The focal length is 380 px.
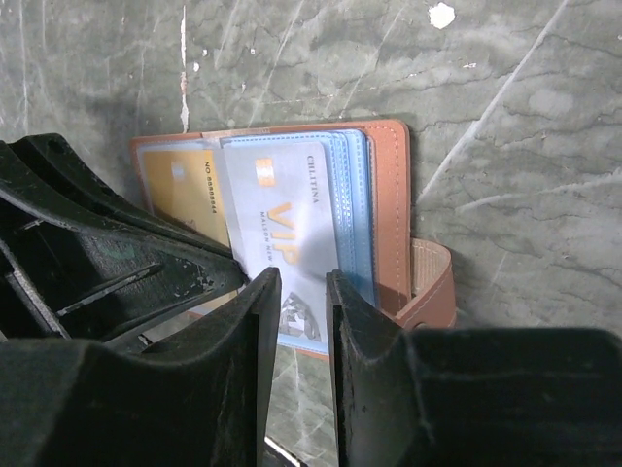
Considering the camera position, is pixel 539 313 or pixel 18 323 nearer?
pixel 539 313

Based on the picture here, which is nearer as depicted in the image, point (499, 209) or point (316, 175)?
point (499, 209)

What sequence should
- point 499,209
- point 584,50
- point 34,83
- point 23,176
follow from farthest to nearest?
1. point 34,83
2. point 23,176
3. point 499,209
4. point 584,50

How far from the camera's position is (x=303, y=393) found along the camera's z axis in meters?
0.196

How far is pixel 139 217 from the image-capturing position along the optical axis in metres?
0.182

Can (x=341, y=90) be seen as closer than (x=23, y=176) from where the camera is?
Yes

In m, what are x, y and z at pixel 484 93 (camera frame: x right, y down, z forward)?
(0.048, -0.040, 0.110)

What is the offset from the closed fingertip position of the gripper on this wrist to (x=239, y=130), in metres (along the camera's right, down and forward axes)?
(-0.031, -0.060, 0.017)

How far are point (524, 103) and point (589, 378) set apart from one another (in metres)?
0.095

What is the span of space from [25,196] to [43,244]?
0.025 metres

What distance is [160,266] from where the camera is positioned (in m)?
0.172

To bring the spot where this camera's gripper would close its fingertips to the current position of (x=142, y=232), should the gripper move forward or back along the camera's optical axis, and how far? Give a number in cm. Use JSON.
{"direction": "forward", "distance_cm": 2.0}

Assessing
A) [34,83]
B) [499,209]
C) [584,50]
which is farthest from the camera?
[34,83]

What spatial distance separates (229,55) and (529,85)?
4.57 inches

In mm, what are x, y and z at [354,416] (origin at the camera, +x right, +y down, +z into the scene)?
(6, 32, 65)

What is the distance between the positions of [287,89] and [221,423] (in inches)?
4.83

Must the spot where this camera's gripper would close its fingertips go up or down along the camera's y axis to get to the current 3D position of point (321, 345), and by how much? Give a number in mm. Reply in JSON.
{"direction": "down", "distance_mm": 33}

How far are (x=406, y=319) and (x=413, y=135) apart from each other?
5.9 centimetres

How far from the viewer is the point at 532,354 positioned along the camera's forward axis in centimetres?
3.3

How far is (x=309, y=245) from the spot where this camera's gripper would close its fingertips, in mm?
11

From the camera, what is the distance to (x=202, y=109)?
18.0 centimetres

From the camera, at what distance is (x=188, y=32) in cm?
17.1

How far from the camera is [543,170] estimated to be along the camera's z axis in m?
0.107

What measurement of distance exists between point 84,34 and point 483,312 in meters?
0.254

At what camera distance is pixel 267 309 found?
120mm

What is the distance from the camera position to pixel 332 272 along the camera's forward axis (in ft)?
0.460

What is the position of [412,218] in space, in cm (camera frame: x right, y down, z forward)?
(3.3, -0.4, 13.4)
